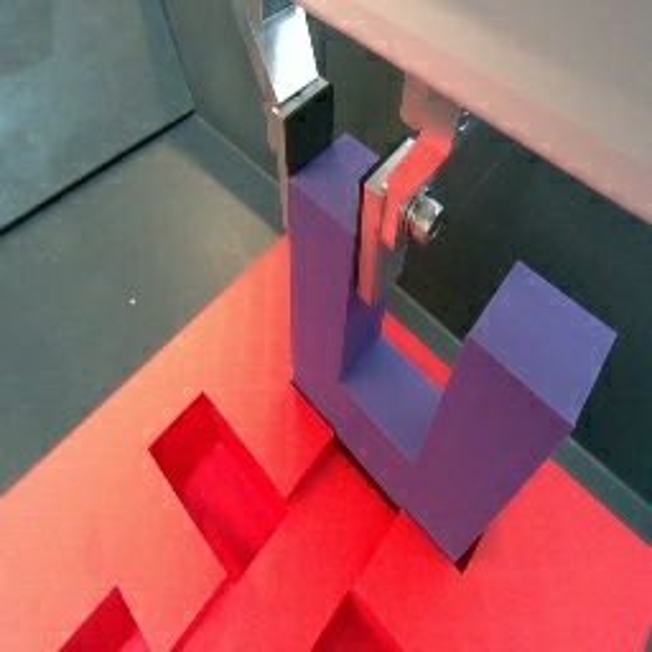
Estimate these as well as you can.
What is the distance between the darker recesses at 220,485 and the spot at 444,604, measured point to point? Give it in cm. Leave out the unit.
13.1
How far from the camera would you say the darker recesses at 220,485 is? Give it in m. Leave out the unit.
0.232
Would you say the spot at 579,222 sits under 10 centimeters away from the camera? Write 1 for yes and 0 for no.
0
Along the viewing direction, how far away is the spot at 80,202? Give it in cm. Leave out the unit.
35.1
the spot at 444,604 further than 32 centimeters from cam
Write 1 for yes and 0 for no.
0
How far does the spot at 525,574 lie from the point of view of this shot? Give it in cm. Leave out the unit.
16.7
